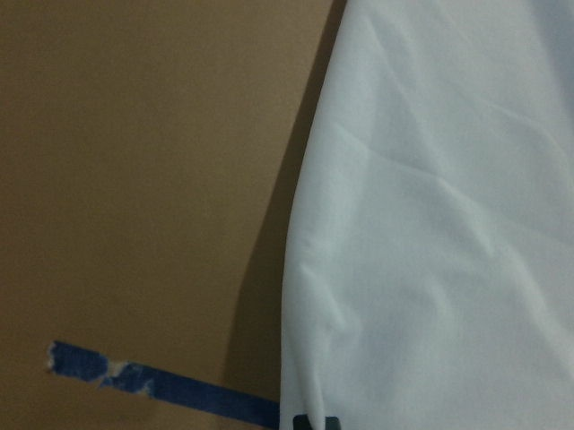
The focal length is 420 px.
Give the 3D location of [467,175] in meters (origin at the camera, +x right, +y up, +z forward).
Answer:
(0.096, 0.023, 0.222)

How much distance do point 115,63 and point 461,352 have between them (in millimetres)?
206

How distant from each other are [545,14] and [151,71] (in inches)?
9.52

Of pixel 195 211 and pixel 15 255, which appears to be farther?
pixel 195 211

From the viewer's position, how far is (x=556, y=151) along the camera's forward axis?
0.25 m

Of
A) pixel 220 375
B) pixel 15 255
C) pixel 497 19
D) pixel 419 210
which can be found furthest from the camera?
pixel 497 19

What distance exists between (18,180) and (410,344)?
176mm

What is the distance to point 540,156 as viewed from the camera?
0.25 meters

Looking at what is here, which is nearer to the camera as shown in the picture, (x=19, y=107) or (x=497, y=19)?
(x=19, y=107)

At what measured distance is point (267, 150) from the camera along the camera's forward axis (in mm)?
178

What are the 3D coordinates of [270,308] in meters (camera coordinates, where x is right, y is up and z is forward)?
(-0.007, -0.038, 0.174)

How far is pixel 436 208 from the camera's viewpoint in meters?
0.21

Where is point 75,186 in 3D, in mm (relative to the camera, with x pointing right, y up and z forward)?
(-75, 11, 148)

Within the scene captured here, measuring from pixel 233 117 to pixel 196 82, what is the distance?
0.065 ft

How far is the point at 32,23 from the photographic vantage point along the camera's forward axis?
0.15m

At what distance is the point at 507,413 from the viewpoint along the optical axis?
0.22 meters

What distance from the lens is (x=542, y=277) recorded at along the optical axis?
0.788 feet

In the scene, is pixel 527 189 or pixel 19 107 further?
pixel 527 189

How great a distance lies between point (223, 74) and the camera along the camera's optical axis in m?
0.17

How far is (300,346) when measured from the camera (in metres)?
0.17

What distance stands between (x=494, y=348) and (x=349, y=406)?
94mm

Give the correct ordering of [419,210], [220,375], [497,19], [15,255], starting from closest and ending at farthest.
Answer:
[15,255] < [220,375] < [419,210] < [497,19]

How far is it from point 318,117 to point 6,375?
0.15m
